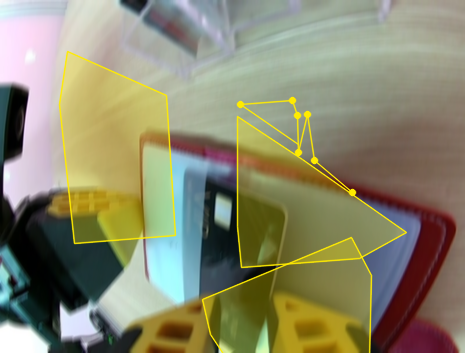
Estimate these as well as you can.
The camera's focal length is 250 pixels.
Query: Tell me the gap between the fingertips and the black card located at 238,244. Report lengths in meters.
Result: My estimate: 0.026 meters.
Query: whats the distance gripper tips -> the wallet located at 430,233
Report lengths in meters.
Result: 0.073 meters.
